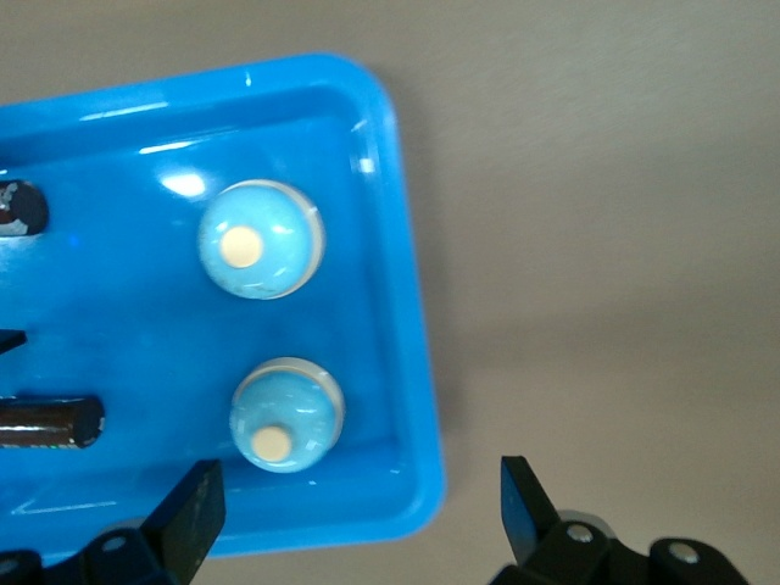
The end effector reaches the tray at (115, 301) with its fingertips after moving 15.2 centimeters to the left, 4.2 centimeters up and 12.0 centimeters forward.
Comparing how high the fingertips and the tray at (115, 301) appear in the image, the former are lower.
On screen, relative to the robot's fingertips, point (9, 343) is higher.
